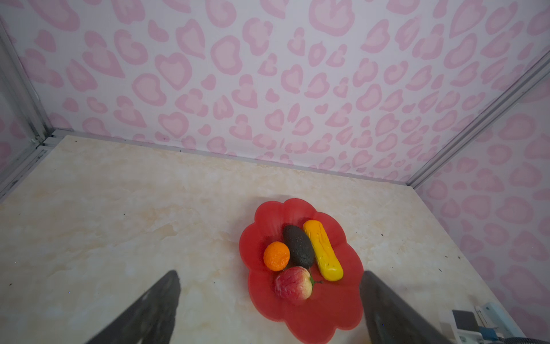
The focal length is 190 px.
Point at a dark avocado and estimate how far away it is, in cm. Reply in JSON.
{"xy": [296, 240], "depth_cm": 39.3}
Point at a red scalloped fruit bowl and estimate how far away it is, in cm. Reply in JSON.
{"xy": [331, 310], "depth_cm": 35.0}
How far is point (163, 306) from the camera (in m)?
0.08
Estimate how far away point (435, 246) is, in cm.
57.9
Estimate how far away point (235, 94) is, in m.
0.48
